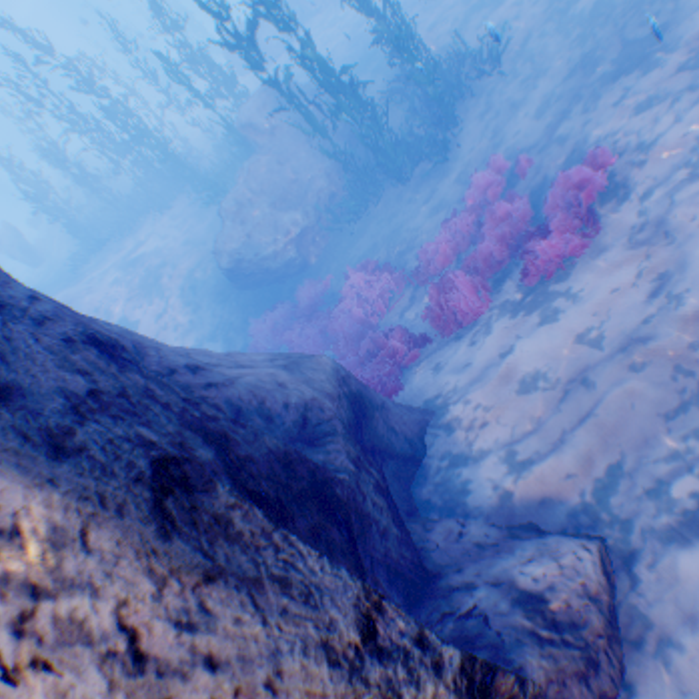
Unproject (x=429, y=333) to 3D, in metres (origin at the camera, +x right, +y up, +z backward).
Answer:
(1.40, 0.30, -10.91)

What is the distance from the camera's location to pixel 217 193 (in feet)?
72.3

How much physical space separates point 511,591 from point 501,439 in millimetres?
2431

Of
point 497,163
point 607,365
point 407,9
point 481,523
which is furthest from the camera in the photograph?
point 407,9

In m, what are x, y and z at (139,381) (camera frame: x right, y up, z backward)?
(-1.44, -0.21, -4.54)

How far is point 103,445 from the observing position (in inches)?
122

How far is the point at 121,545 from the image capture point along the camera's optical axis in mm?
2588

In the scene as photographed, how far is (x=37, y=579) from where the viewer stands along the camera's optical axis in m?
2.50

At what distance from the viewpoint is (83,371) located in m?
4.04

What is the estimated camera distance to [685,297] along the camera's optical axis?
6923mm

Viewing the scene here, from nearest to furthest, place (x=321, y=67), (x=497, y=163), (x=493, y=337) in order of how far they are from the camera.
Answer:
(x=493, y=337) < (x=497, y=163) < (x=321, y=67)

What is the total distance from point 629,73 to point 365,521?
944 cm

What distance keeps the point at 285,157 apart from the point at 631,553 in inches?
617

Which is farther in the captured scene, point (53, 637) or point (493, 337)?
point (493, 337)

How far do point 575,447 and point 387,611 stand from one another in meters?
4.25

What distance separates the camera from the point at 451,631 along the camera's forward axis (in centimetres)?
492

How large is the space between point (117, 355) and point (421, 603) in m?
3.08

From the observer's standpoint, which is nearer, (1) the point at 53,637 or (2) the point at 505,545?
(1) the point at 53,637

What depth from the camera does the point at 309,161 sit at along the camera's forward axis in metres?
18.2

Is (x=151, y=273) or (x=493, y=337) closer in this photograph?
(x=493, y=337)

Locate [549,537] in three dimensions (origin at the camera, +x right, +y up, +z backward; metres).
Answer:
(1.75, -1.61, -5.54)

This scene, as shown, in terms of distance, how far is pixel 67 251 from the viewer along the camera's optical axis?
32.2m

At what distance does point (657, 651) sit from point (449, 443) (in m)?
3.24
